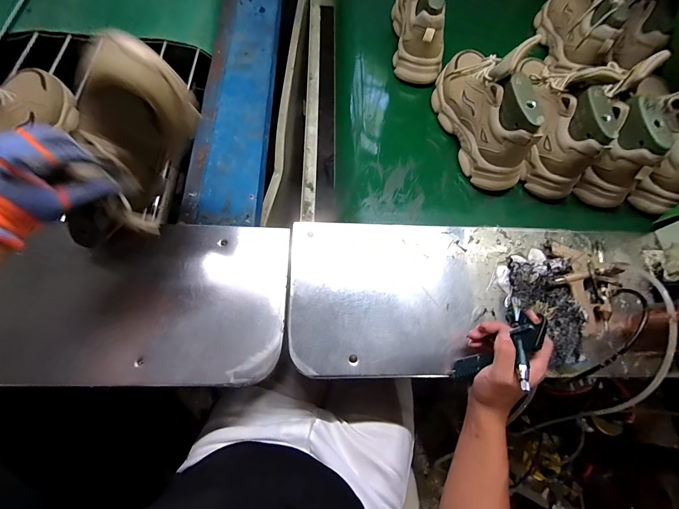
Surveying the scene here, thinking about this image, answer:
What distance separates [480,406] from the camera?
38.0 centimetres

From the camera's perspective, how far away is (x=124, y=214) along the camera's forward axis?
36.3 centimetres

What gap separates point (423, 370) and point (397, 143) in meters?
0.417

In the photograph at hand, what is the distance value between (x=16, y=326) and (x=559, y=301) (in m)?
0.781

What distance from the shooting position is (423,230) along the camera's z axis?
1.670 ft

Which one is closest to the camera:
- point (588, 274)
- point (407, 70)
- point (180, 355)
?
point (180, 355)

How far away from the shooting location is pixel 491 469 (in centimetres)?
35.1

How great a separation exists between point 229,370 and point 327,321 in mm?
150

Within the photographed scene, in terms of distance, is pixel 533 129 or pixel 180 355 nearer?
pixel 180 355

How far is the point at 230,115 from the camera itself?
1.947ft

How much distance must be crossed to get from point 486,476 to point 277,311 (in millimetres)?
327

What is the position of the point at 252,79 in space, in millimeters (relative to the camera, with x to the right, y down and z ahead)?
(-180, -364, 633)

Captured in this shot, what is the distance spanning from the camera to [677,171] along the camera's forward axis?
52.4 cm

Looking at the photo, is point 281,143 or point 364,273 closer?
point 364,273

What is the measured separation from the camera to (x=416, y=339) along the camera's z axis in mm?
442

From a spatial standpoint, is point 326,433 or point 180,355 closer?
point 180,355

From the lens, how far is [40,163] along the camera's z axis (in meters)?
0.275

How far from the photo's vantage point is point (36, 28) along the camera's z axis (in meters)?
0.688

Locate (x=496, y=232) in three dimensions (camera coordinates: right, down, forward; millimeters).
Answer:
(265, -36, 516)

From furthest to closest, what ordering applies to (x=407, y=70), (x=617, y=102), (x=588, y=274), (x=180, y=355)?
(x=407, y=70) → (x=617, y=102) → (x=588, y=274) → (x=180, y=355)

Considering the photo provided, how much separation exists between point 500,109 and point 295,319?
46.8 cm

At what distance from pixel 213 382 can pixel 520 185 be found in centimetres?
62.4

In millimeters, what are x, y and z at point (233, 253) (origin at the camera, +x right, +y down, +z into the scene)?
(-167, -1, 473)
